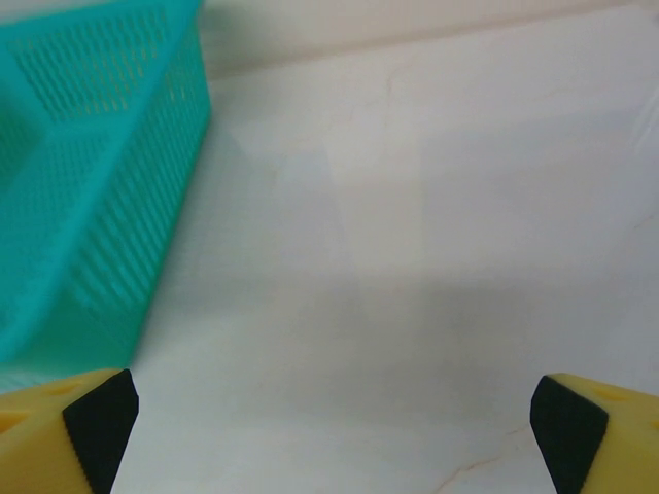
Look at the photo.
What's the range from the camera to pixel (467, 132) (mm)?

316 millimeters.

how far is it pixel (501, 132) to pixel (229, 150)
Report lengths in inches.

8.9 inches.

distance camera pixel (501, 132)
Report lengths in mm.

309 millimeters.

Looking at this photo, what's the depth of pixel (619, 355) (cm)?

19.9 centimeters.

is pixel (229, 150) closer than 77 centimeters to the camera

Yes.

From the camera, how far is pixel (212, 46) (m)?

0.428 meters.

